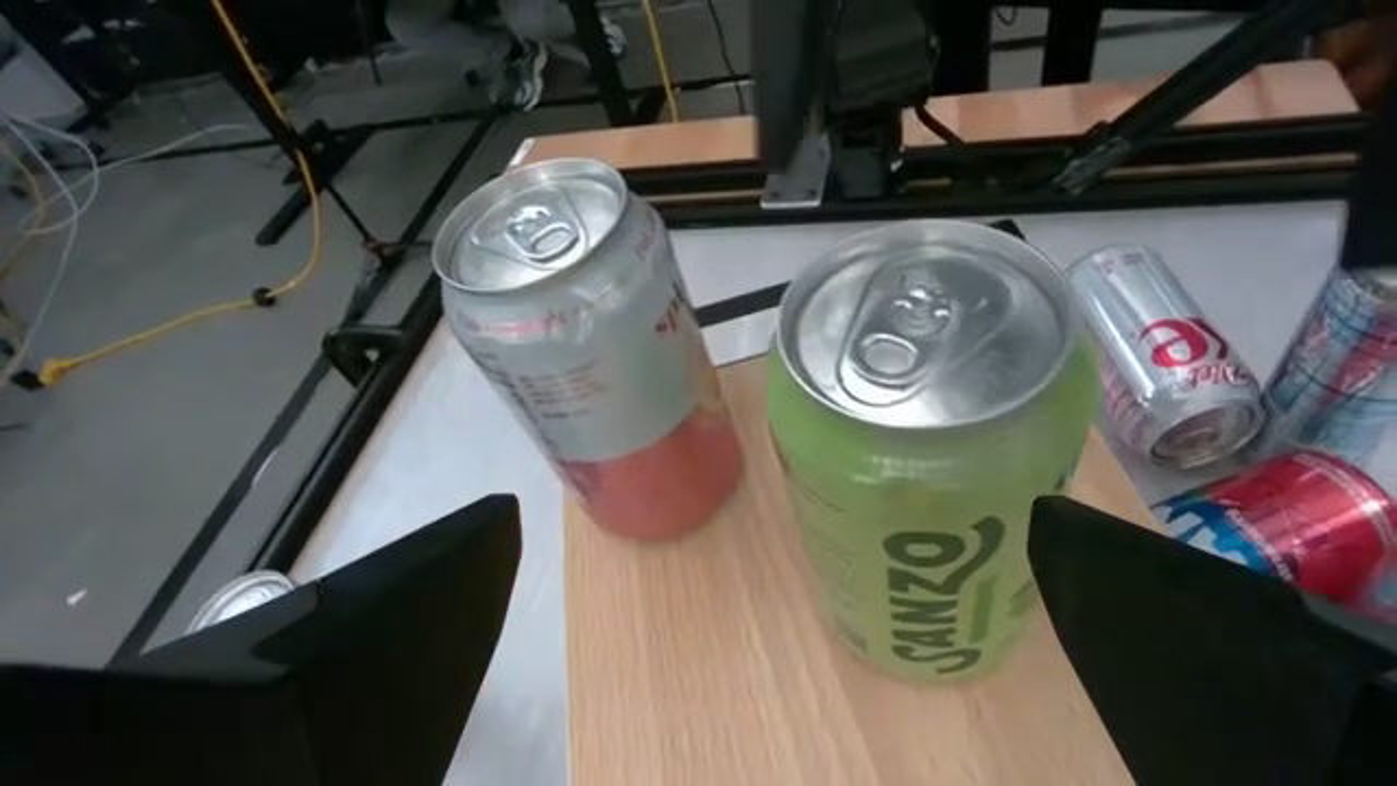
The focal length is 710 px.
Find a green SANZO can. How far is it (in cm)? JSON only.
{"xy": [933, 370], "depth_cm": 12.3}
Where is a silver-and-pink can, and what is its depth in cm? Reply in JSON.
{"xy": [1181, 400], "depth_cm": 34.1}
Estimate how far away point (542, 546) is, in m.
0.45
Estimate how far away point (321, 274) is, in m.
2.34
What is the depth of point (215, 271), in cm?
254.1
